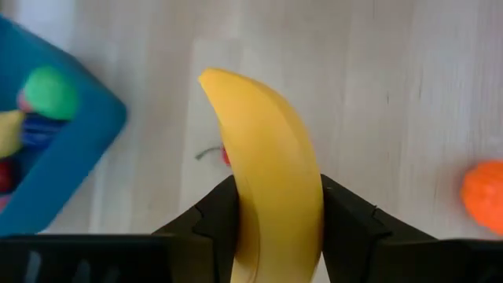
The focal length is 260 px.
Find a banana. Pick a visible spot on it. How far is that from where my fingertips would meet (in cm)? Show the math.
Where the fingertips would meet: pixel (277, 188), depth ≈ 11.0 cm
Banana: pixel (268, 145), depth ≈ 7.7 cm
Ahead = object depth - fingertip depth = 7.7 - 11.0 = -3.3 cm
Right of the fingertips ≈ -0.6 cm
Down from the fingertips ≈ -1.9 cm
Total distance = √(ahead² + right² + down²) = √((-3.3)² + (-0.6)² + (-1.9)²) = 3.9 cm
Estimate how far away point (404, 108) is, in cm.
19.8
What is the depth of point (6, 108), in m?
0.260
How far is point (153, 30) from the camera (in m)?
0.244
